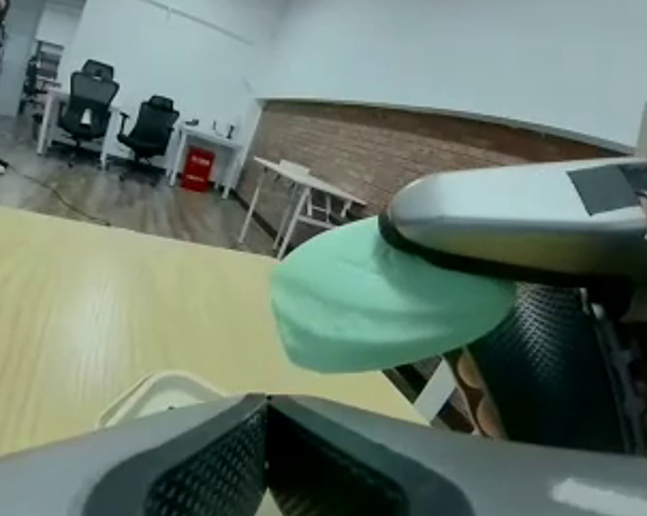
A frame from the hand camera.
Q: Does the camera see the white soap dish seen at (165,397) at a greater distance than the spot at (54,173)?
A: no
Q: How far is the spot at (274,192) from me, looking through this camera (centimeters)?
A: 346.7 cm
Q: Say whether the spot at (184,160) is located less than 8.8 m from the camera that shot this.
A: yes
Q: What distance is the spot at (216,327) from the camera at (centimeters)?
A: 27.6 cm
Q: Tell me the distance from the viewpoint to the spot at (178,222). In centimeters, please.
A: 257.2 cm
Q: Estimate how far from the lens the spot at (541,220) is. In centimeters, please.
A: 8.0 cm
